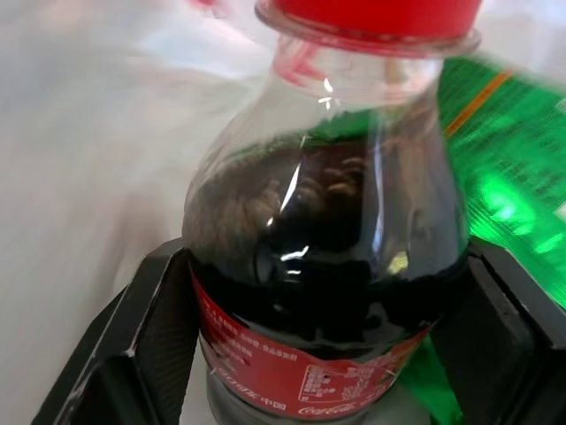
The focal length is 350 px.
(1) How far is point x=308, y=405 from me, looking through this camera?
Solution: 7.4 centimeters.
(2) From where this photo was taken, how far away is point x=305, y=338?
Solution: 6.0 centimeters.
(3) How much distance separates the camera from point x=256, y=355?
Solution: 6.6 centimeters.
(4) Checking: how far is point x=256, y=355 from point x=251, y=372?
Solution: 0.7 centimeters.
